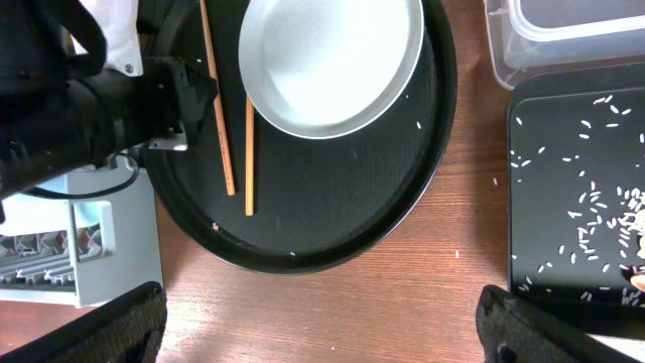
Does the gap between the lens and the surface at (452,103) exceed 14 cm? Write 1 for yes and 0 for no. 1
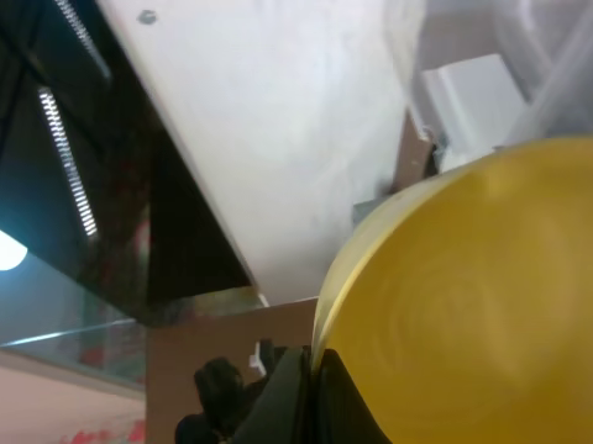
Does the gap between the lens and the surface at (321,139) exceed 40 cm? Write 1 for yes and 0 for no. 1
